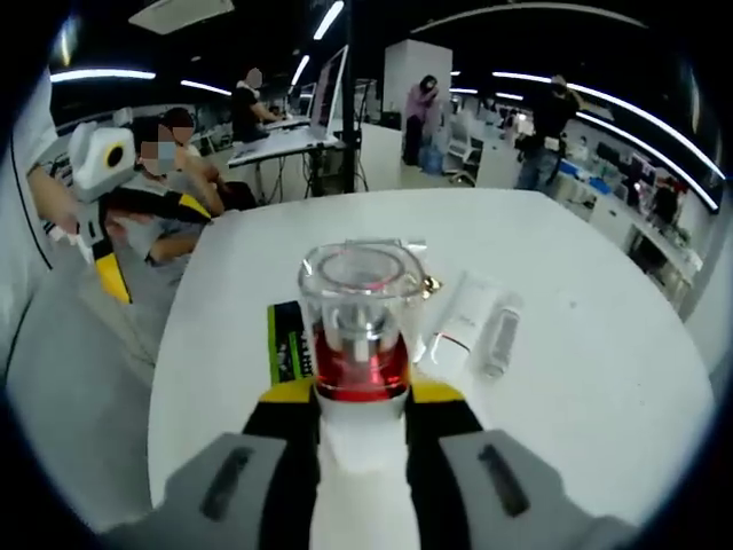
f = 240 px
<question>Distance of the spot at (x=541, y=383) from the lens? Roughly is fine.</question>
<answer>Its depth is about 19 cm.</answer>
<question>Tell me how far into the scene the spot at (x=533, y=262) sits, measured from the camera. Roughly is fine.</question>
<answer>That's 37 cm.</answer>
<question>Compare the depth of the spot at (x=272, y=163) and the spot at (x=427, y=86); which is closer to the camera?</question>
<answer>The closer one is the spot at (x=272, y=163).</answer>
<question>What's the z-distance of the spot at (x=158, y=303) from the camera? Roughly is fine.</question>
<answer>Roughly 30 cm from the viewpoint.</answer>
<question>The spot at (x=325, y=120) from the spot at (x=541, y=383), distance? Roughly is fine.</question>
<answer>I'd say 65 cm.</answer>
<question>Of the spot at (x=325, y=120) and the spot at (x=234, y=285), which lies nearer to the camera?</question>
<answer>Pretty sure it's the spot at (x=234, y=285).</answer>
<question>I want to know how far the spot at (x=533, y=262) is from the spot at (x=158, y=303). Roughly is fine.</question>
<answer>It's about 68 cm.</answer>
